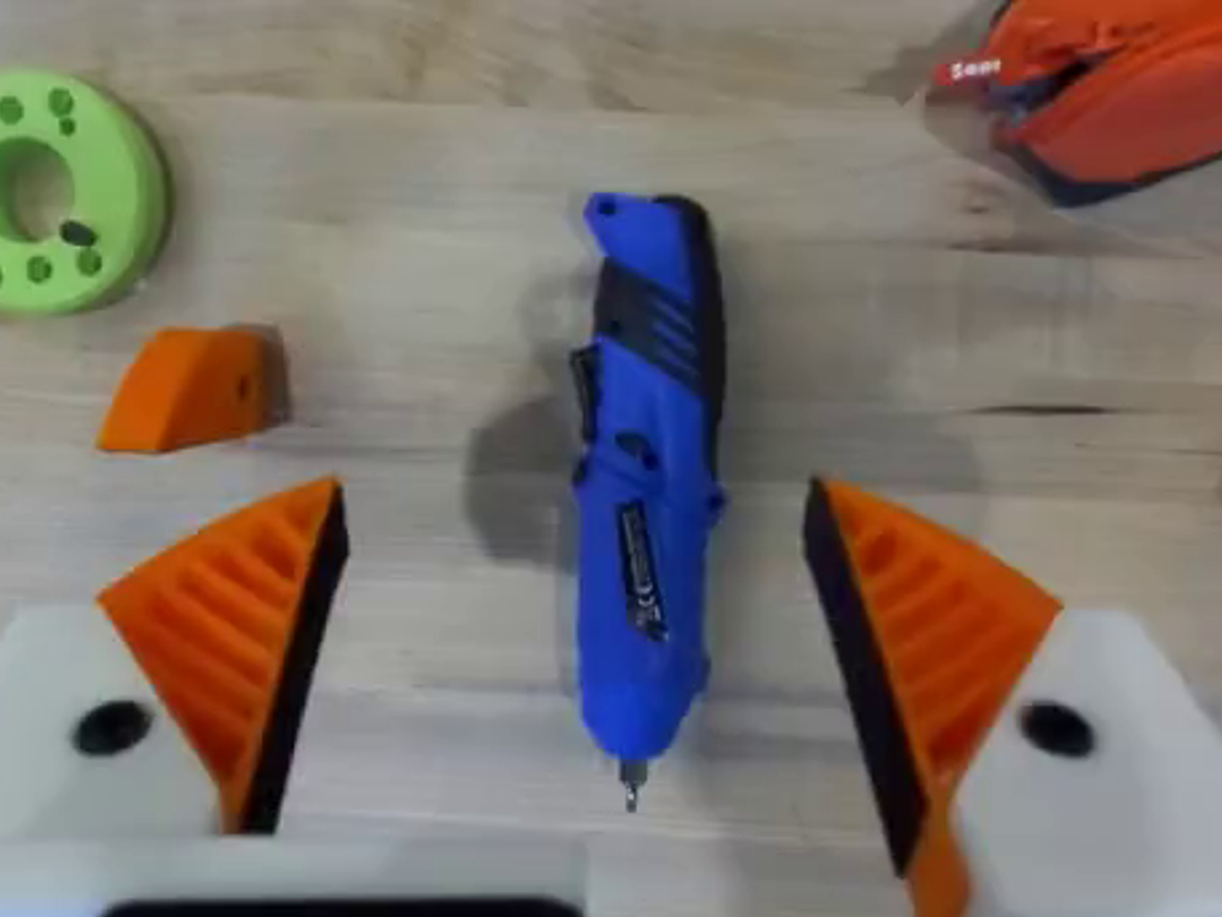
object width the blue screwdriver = 5.2 cm
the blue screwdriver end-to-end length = 20.1 cm
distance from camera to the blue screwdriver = 33.7 cm
